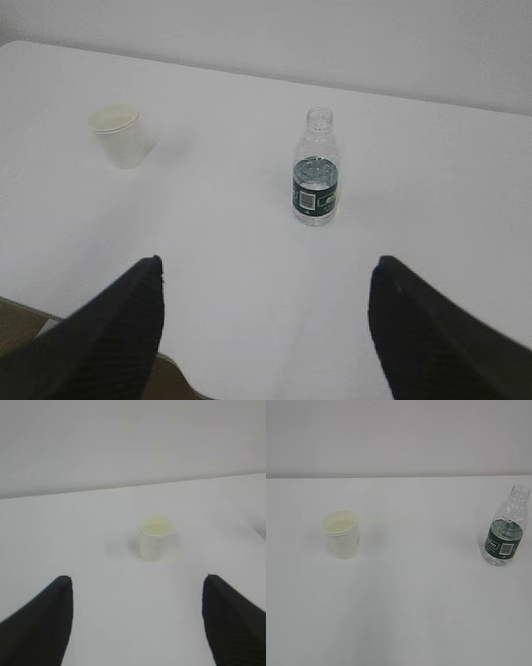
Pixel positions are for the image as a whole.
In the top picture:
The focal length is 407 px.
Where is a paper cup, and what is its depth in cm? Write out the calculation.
Pixel: (120, 134)
Endpoints: (106, 106), (140, 163)
Span in pixels = sqrt((140 - 106)**2 + (163 - 106)**2) = 66 px
Physical span ~ 10.1 cm
Depth = focal length * physical span / span in pixels = 407 * 10.1 / 66 = 62.3 cm
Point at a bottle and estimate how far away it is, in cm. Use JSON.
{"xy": [317, 168], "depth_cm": 49.7}
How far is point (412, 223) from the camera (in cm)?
56.6
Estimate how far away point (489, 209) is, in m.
0.578
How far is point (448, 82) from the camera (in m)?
0.733
